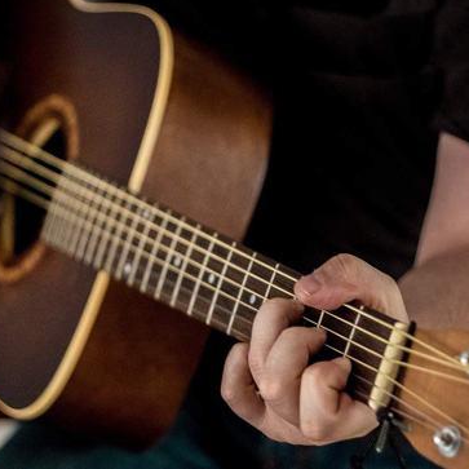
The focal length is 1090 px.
**Am I right that the guitar neck at x=195, y=268 is wider than 2 cm?**
Yep

**In terms of distance to the camera, which is greater: the sound hole at x=17, y=208 or the guitar neck at x=195, y=268?**
The sound hole

**How long is the sound hole at x=17, y=208 at its longest point?**
About 13.1 cm

**Estimate the true distance between the sound hole at x=17, y=208 and the guitar neck at x=195, y=268.**
About 24.8 cm

